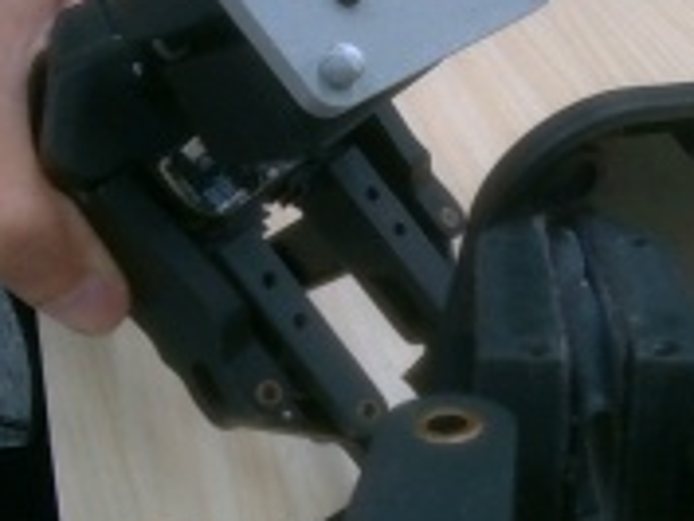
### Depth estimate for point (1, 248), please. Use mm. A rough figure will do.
154 millimetres.

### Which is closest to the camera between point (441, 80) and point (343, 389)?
Point (343, 389).

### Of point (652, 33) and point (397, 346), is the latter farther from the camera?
No.

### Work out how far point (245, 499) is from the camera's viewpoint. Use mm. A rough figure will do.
234 millimetres.

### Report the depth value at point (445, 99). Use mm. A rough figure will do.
363 millimetres.

